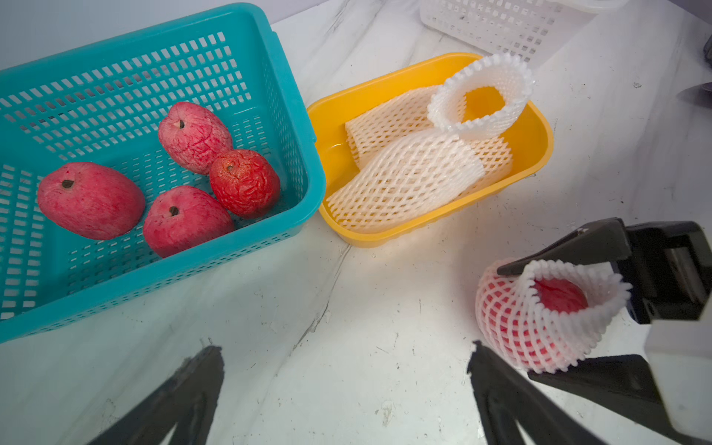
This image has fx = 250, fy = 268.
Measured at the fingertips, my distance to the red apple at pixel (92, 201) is two hundred ninety-nine millimetres.
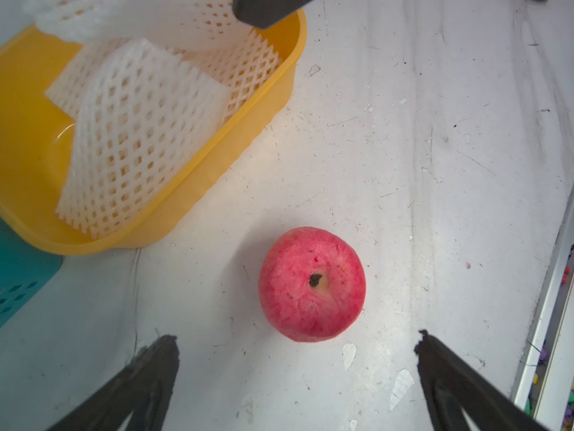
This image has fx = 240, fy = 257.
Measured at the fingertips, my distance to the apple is fifty millimetres.
